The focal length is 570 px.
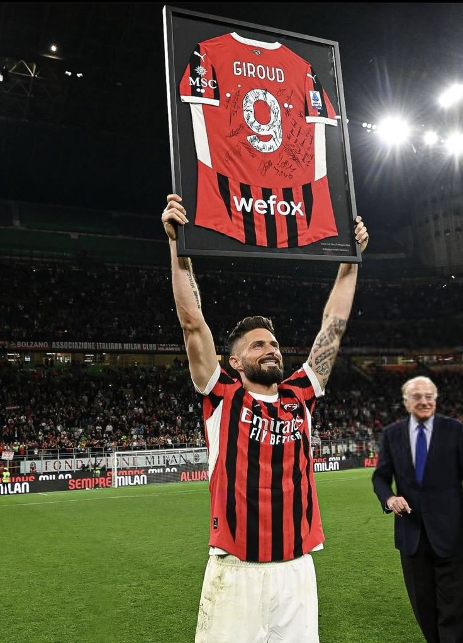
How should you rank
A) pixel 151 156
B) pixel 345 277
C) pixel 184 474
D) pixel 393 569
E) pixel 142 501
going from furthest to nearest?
pixel 151 156 > pixel 184 474 > pixel 142 501 > pixel 393 569 > pixel 345 277

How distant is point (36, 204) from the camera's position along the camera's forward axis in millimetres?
36750

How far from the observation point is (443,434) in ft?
13.7

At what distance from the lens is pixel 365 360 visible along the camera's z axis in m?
35.5

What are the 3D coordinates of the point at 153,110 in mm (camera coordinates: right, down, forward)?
(-3132, -8507, 23094)

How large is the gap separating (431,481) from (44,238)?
117 ft

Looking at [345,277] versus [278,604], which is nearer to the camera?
[278,604]

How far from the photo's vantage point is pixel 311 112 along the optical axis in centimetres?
293

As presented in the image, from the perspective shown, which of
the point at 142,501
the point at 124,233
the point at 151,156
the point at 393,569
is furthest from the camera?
the point at 124,233

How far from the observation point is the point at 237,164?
2.70m

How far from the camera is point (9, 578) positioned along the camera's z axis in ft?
24.4

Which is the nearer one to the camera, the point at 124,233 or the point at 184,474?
the point at 184,474

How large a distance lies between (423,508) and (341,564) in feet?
13.8

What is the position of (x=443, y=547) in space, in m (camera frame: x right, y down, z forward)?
(1.44, 1.53, 3.88)

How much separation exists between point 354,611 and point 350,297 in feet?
12.8

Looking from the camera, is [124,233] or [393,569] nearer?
[393,569]

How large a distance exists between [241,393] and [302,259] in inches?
28.9

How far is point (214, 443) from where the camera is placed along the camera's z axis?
2807 millimetres

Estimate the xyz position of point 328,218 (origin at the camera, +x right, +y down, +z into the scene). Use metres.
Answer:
(0.48, -0.51, 2.85)

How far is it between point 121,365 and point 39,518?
72.5ft

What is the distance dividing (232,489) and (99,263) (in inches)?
1393

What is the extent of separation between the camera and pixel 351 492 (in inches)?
635

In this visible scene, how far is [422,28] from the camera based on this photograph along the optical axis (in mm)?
17094
